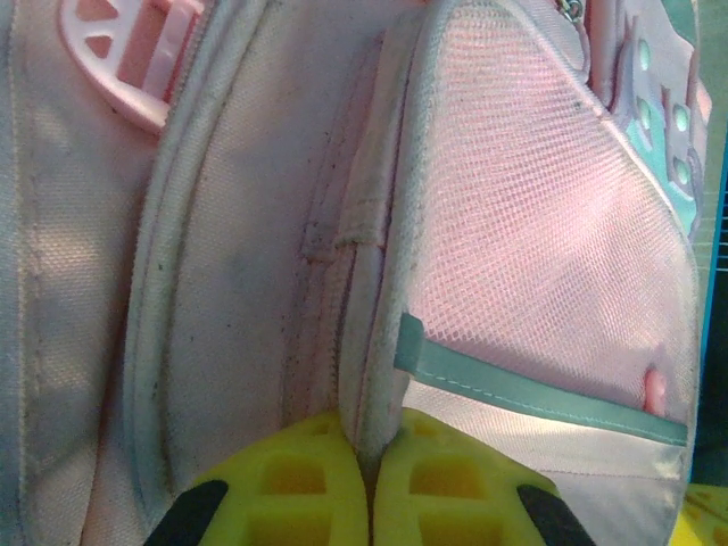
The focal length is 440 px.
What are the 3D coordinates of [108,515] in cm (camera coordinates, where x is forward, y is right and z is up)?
(9.4, -5.5, -5.2)

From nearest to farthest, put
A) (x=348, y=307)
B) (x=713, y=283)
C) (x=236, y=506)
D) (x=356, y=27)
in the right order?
1. (x=236, y=506)
2. (x=348, y=307)
3. (x=356, y=27)
4. (x=713, y=283)

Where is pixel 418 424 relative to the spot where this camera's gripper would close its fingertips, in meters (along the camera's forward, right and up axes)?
(-0.012, 0.009, 0.006)

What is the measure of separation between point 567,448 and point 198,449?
0.107 metres

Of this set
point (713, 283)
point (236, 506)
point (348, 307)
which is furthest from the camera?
point (713, 283)

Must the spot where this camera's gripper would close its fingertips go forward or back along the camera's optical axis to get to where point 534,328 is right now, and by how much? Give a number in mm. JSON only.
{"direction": "forward", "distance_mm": 27}

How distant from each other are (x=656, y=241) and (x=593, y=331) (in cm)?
6.3

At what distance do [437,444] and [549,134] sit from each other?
8.8 cm

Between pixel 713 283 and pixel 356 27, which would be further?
pixel 713 283

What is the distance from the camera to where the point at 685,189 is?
21.8cm

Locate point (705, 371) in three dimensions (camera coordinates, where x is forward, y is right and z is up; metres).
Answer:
(0.640, 0.499, -0.145)

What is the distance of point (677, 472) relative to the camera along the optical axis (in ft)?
0.627

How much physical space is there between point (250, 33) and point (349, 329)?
0.067 meters

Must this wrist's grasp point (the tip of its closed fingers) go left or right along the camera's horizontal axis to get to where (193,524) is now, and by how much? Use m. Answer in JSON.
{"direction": "left", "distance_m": 0.022}

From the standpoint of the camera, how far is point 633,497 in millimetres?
170

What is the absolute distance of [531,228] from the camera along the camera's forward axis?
118mm

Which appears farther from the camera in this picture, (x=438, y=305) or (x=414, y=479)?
(x=438, y=305)

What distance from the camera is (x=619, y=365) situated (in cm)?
15.9

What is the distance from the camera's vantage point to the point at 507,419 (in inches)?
4.45

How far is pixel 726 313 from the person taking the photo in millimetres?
622

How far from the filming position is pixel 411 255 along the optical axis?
0.082 metres

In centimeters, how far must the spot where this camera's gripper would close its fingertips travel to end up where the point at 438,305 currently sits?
3.1

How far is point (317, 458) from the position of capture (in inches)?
2.76

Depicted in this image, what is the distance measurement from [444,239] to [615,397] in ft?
0.357

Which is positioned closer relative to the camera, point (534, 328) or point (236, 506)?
point (236, 506)

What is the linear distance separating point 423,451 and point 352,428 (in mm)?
15

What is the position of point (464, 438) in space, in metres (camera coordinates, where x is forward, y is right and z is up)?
(0.076, 0.017, -0.029)
